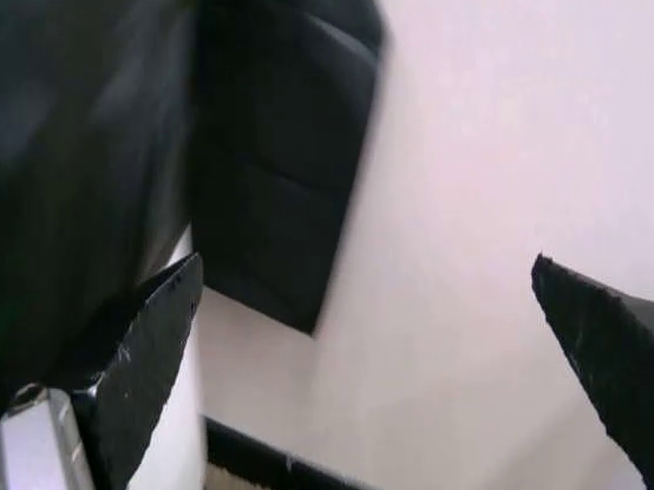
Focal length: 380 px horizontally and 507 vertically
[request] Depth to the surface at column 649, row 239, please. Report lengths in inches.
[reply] 16 inches.
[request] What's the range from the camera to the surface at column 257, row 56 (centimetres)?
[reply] 37 centimetres.
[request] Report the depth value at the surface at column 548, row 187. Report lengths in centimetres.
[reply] 40 centimetres.
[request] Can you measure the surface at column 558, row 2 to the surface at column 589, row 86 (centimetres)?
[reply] 7 centimetres.
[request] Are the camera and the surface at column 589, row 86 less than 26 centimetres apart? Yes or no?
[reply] No.
